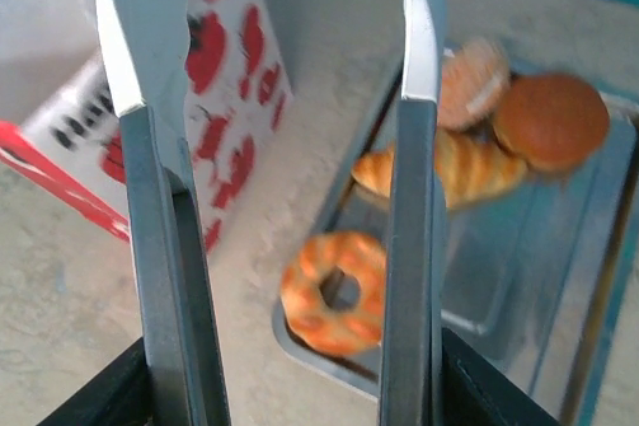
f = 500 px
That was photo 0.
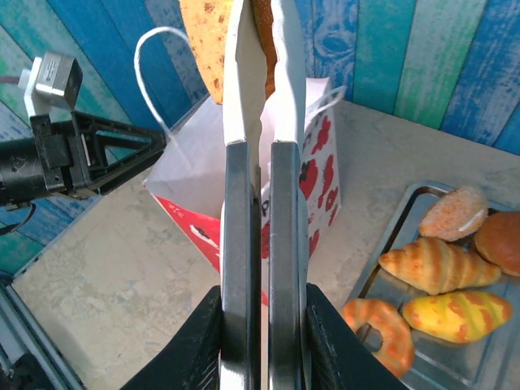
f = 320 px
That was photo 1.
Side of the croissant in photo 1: right.
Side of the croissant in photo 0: right.
